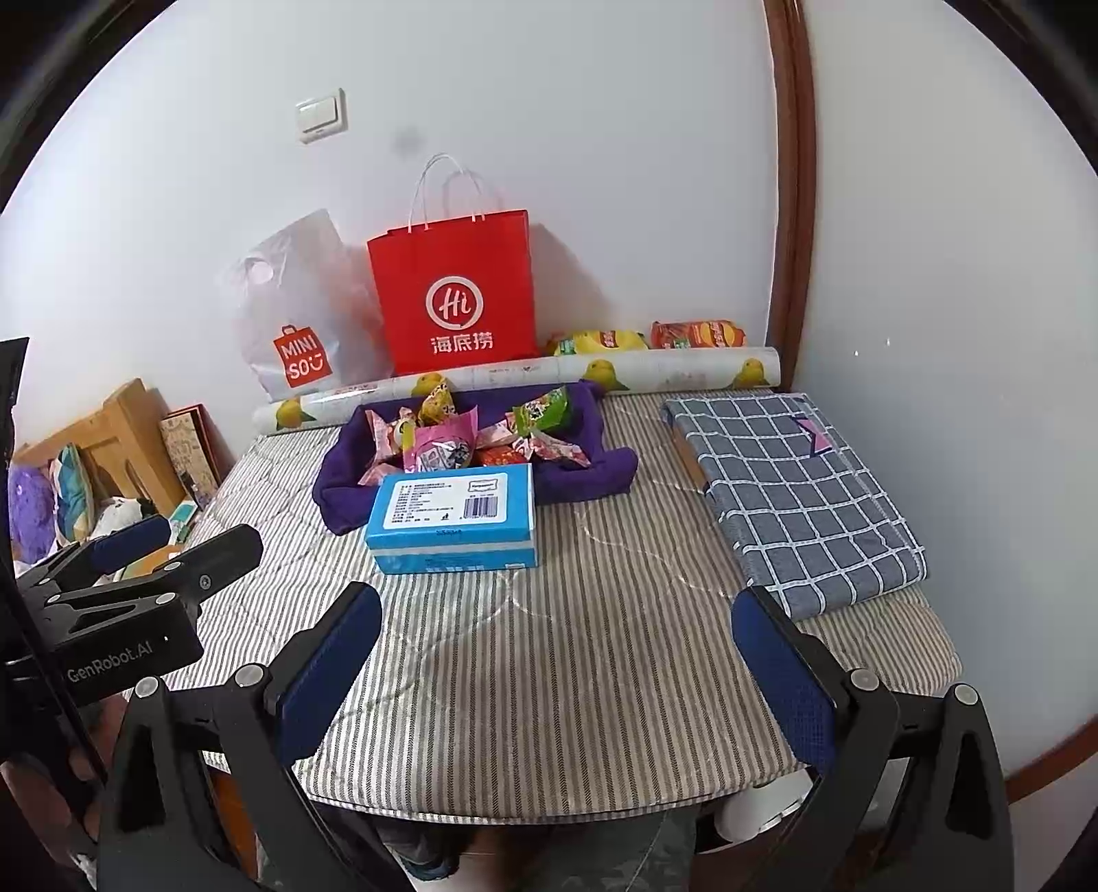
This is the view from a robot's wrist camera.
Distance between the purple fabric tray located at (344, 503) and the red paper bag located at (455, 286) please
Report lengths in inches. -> 13.1
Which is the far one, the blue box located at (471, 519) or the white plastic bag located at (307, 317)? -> white plastic bag
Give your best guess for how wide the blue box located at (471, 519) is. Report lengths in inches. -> 3.8
